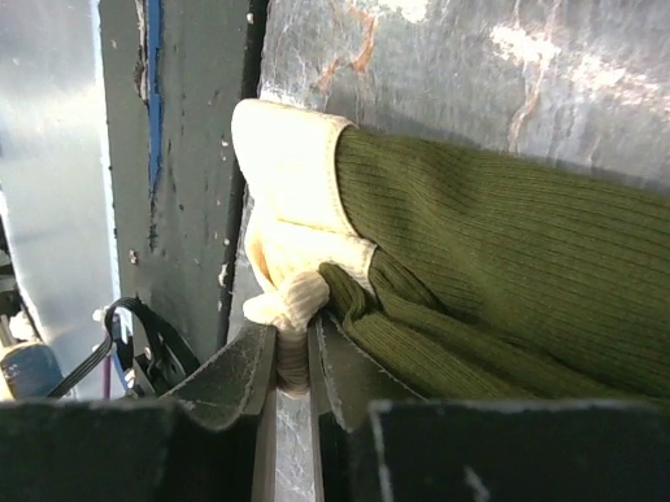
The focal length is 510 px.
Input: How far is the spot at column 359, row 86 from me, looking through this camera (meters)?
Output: Roughly 0.126 m from the viewpoint.
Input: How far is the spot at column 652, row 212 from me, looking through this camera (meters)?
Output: Roughly 0.082 m from the viewpoint.
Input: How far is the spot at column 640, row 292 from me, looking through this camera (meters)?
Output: Roughly 0.084 m from the viewpoint.
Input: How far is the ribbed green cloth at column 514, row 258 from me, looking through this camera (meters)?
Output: Roughly 0.097 m from the viewpoint.
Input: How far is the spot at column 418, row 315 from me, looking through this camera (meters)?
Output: Roughly 0.112 m from the viewpoint.
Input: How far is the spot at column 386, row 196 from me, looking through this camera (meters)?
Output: Roughly 0.115 m from the viewpoint.
